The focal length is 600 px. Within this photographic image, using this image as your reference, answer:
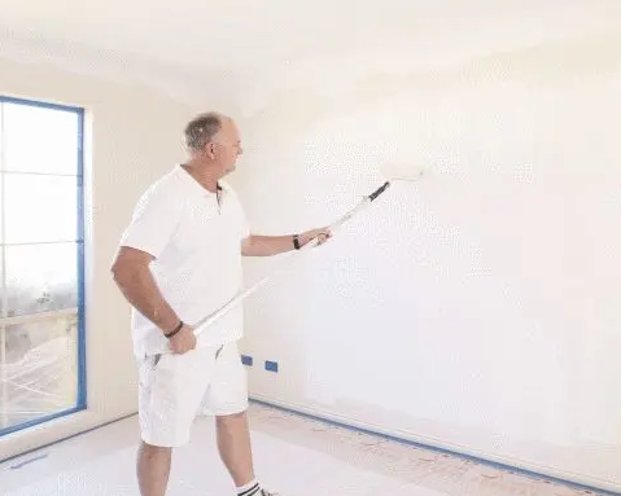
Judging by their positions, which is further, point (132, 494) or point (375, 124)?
point (375, 124)

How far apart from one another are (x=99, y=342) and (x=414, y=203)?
1.86m

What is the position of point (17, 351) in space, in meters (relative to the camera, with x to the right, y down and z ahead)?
(-1.61, 0.57, 3.24)

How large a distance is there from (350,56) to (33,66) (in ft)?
5.21

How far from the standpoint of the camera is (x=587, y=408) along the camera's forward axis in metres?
2.58

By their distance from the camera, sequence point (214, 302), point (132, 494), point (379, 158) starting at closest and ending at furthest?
point (214, 302)
point (132, 494)
point (379, 158)

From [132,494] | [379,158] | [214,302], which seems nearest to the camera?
[214,302]

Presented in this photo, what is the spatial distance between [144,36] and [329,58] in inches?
38.4

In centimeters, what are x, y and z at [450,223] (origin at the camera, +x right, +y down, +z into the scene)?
(67, -12, 288)

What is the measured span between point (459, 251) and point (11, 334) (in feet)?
7.79

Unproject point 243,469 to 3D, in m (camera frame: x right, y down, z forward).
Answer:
(-0.25, 0.81, 2.19)

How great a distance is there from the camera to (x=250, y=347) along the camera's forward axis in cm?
381

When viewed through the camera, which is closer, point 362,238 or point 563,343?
point 563,343

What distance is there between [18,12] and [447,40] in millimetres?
1878

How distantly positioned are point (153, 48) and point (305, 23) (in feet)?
2.69

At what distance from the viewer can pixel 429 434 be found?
3040 mm

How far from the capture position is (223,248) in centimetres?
203

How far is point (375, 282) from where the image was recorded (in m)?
3.17

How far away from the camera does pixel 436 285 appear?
295 cm

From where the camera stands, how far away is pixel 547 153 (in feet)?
8.53

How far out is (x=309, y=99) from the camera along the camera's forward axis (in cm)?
336

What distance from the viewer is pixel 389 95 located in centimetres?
304

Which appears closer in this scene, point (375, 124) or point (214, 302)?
point (214, 302)
